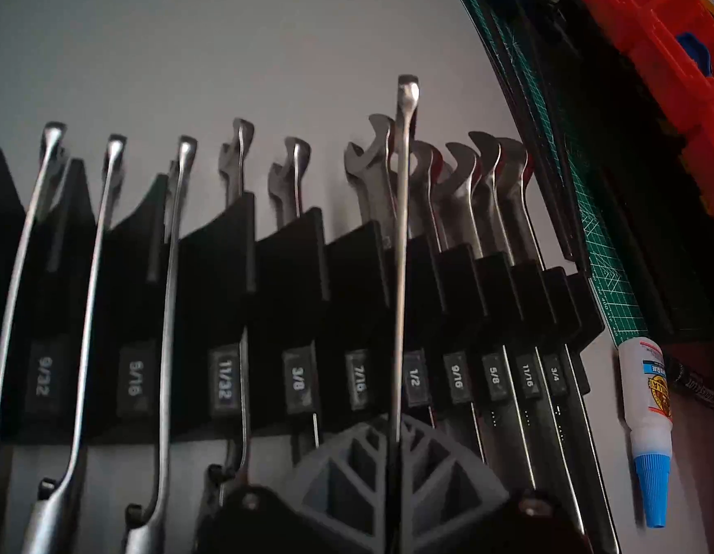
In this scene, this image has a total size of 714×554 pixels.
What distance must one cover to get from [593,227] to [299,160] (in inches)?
9.74

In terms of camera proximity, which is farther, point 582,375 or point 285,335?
point 582,375

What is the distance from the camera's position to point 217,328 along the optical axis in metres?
0.09

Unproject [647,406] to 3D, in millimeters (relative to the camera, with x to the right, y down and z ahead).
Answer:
(158, 69, 190)

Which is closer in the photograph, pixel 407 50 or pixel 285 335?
pixel 285 335

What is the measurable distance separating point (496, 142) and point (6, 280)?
0.630 feet

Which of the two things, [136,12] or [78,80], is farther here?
[136,12]

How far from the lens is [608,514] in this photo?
12.3 centimetres

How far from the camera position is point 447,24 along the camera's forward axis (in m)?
0.33

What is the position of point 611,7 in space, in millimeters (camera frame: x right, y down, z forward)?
(205, -226, 286)

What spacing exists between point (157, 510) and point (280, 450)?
3.7 centimetres

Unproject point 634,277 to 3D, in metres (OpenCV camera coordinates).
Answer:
(0.212, -0.002, 0.279)

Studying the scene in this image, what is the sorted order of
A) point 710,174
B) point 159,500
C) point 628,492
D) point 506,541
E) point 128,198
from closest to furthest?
point 506,541
point 159,500
point 128,198
point 628,492
point 710,174

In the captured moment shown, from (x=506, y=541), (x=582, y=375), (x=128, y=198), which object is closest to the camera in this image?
(x=506, y=541)

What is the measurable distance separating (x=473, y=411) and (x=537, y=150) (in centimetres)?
23.8

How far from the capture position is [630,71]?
1.623ft

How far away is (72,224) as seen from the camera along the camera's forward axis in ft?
0.27

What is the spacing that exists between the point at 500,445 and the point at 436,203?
10.6 cm

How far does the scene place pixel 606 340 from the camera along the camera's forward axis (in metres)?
0.23

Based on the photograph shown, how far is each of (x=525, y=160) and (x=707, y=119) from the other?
0.14 m

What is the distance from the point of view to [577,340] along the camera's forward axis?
0.15 m

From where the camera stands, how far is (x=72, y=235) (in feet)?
0.27

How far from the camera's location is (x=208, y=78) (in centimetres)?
16.7
